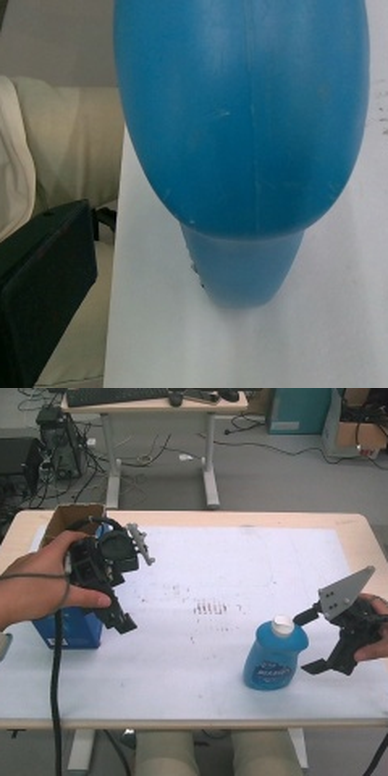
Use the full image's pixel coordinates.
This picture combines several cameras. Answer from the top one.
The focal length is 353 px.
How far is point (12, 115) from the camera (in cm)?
36.5
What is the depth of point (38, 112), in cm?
38.0
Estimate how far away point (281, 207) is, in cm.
6.7
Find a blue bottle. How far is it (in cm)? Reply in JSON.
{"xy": [241, 122], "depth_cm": 6.0}
